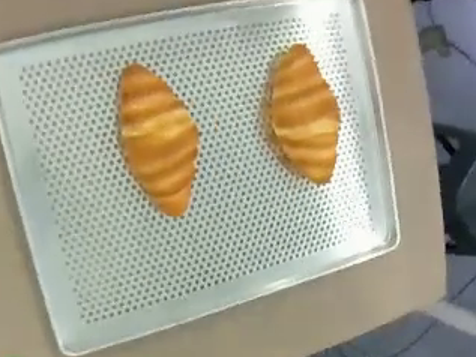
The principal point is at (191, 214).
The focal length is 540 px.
Q: Provide the 3D position vector of the golden croissant-shaped bread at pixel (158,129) in the camera's frame, axes x right, y down, z forward, in inches.
A: (-1.2, -3.0, 18.9)
